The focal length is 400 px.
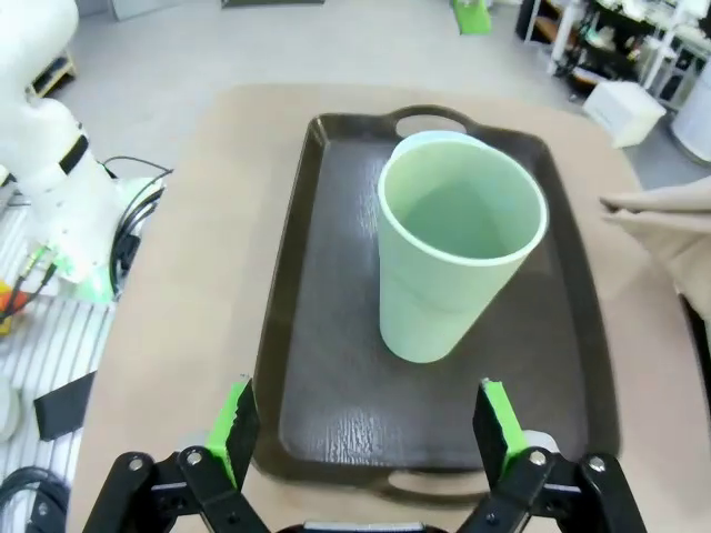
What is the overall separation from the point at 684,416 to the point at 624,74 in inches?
105.38

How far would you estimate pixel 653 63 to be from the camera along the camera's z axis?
185.0 centimetres

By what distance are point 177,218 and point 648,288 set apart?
0.509 m

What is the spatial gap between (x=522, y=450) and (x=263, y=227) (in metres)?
0.336

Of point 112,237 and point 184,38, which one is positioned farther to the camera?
point 184,38

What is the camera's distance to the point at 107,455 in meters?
0.260

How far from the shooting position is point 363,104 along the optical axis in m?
0.495

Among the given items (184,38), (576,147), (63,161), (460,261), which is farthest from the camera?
(184,38)

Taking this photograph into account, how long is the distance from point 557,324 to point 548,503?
10.84 inches

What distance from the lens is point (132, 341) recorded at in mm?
317

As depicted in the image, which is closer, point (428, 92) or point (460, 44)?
point (428, 92)

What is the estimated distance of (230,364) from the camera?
0.309m

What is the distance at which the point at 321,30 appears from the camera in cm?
239.1

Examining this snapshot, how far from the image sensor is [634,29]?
1.664 m

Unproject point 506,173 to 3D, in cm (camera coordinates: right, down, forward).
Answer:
(8.1, -5.6, 20.9)

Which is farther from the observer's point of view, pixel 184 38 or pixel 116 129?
pixel 184 38

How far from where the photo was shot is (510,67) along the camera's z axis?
2242 millimetres

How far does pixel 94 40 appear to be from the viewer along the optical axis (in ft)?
8.448

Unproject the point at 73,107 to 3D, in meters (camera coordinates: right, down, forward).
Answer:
(-1.868, -1.098, 1.986)

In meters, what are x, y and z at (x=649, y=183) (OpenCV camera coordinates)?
(1.555, -0.495, 1.740)

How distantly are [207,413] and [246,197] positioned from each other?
22.6cm

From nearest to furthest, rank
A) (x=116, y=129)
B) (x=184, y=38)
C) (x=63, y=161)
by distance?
(x=63, y=161) < (x=116, y=129) < (x=184, y=38)

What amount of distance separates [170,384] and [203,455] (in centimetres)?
24.0
